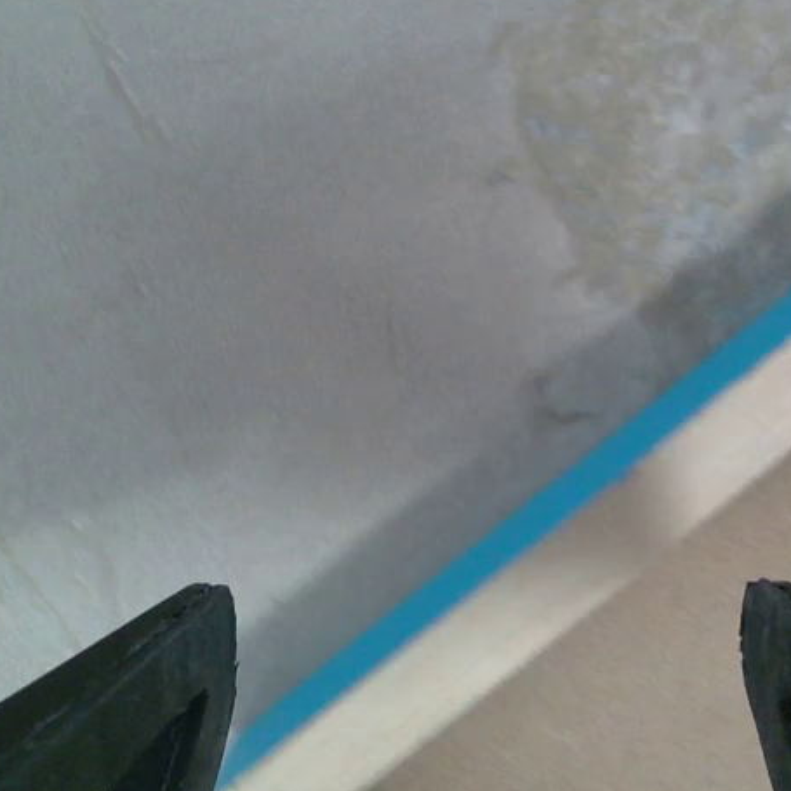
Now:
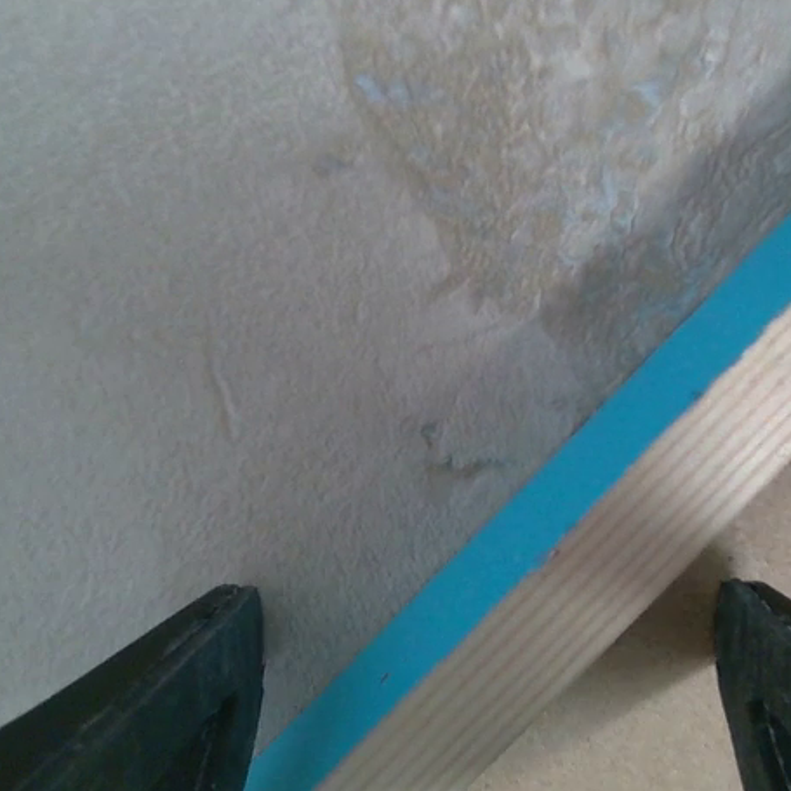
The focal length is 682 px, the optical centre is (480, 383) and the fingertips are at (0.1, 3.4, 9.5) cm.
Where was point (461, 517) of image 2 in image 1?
[557, 452]
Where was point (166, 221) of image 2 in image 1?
[377, 205]
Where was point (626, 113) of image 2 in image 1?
[719, 163]
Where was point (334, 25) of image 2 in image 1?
[515, 80]
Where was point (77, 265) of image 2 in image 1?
[310, 229]
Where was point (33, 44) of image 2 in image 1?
[310, 77]
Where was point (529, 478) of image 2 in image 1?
[613, 431]
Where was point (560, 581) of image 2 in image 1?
[615, 512]
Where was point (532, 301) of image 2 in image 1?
[632, 295]
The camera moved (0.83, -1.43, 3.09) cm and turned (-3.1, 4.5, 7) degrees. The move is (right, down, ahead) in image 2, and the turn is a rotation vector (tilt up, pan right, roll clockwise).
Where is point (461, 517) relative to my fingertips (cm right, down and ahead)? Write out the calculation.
Match in image 1: (557, 452)
Lens distortion: small
Without the rotation = (557, 452) rotated by (3.1, -4.5, -7) degrees = (509, 408)
Shift in y = 408 - 517 = -109 px
Pixels from centre = 408 - 383 = 25 px
Depth = (focal length * move down - pixels from centre * move ahead) / shift = (682 * (-1.43) - 25 * 3.09) / (-109) = (-975.26 - 77.25) / (-109) = -1052.51 / (-109) = 9.7 cm
Right of the camera = (x - centre x) * depth / focal length = (461 - 480) * 9.7 / 682 = -0.3 cm
Down from the camera = (y - centre y) * depth / focal length = (517 - 383) * 9.7 / 682 = 1.9 cm
From the fingertips = (right, down, depth) - fingertips = (-0.3, 1.9, 9.7) - (0.1, 3.4, 9.5) = (-0.4, -1.5, 0.2) cm
Would closing now pinch that exact spot? maybe
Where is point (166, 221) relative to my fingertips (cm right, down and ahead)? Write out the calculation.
Match in image 1: (377, 205)
Lens distortion: small
Without the rotation = (377, 205) rotated by (3.1, -4.5, -7) degrees = (295, 180)
Shift in x = 295 - 166 = 129 px
Pixels from centre = 295 - 480 = -185 px
Depth = (focal length * move right - pixels from centre * move ahead) / shift = (682 * 0.83 - (-185) * 3.09) / 129 = (566.06 - (-571.65)) / 129 = 1137.71 / 129 = 8.8 cm
Right of the camera = (x - centre x) * depth / focal length = (166 - 480) * 8.8 / 682 = -4.1 cm
Down from the camera = (y - centre y) * depth / focal length = (221 - 383) * 8.8 / 682 = -2.1 cm
From the fingertips = (right, down, depth) - fingertips = (-4.1, -2.1, 8.8) - (0.1, 3.4, 9.5) = (-4.2, -5.5, -0.7) cm
Would closing now pinch that exact spot? no
